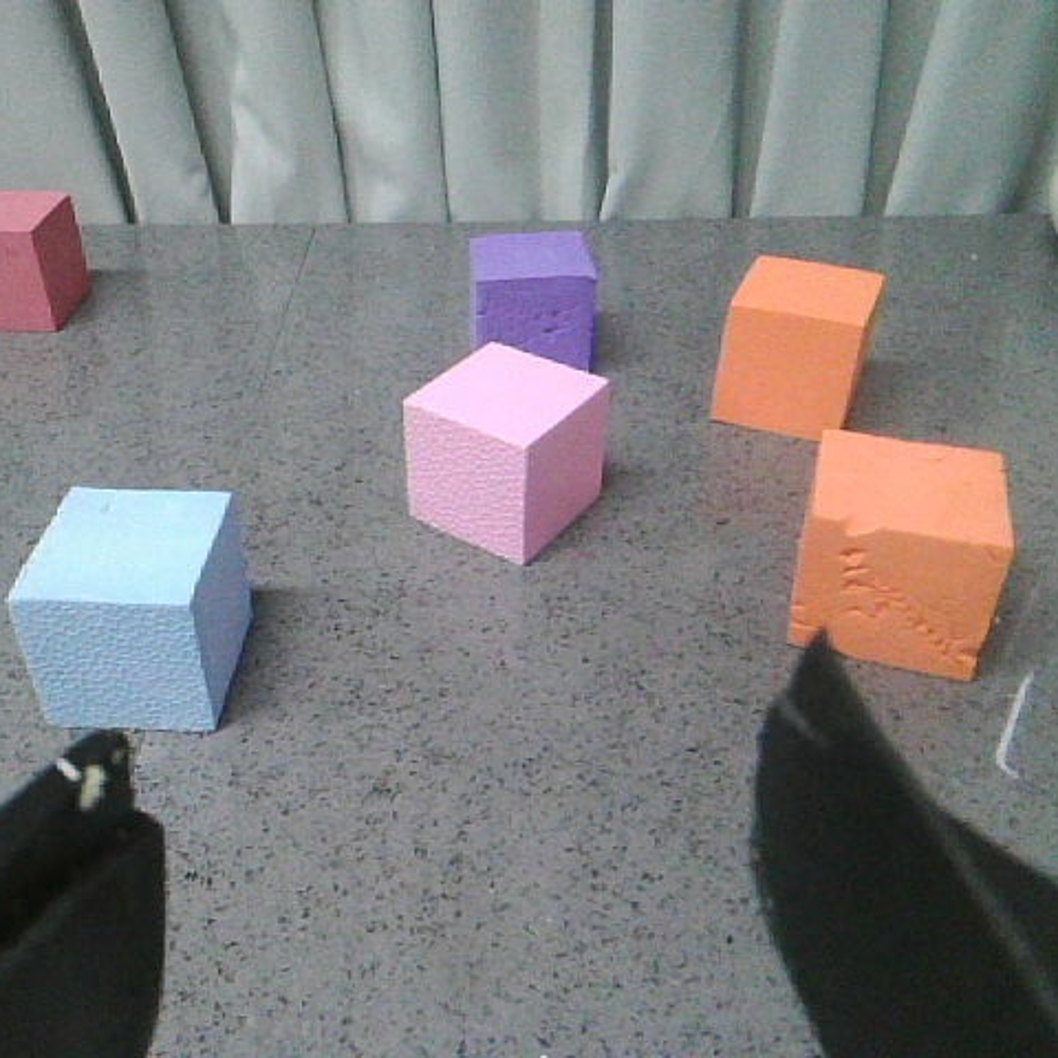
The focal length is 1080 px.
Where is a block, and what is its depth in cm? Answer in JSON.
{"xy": [907, 534], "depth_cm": 35.9}
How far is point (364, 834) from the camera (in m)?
0.340
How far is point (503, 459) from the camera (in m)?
0.418
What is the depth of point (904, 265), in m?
0.659
